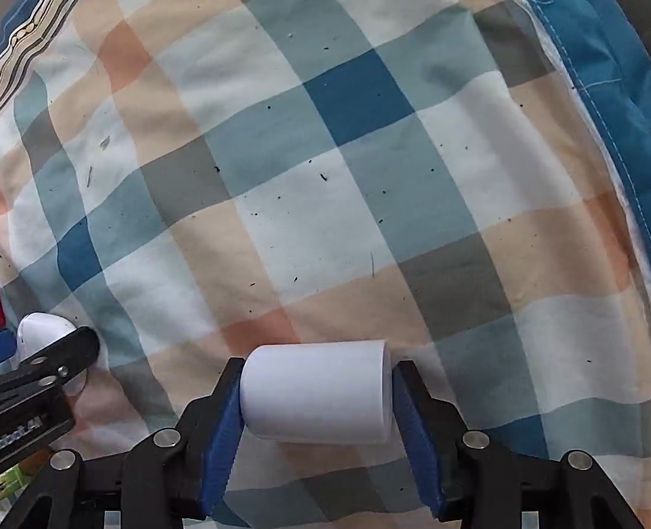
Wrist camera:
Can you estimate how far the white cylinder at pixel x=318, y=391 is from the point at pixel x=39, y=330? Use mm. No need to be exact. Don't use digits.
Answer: One hundred fifty-six millimetres
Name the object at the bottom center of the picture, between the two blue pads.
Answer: A white cylinder
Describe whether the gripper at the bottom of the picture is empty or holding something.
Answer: The gripper is holding an object between its two fingers.
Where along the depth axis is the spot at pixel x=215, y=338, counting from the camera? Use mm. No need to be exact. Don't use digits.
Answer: One hundred thirty-five millimetres
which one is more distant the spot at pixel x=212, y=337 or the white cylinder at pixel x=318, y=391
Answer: The spot at pixel x=212, y=337
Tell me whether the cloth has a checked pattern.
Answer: Yes, it is checked.
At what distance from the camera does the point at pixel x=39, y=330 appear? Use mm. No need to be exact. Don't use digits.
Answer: One hundred forty-five millimetres
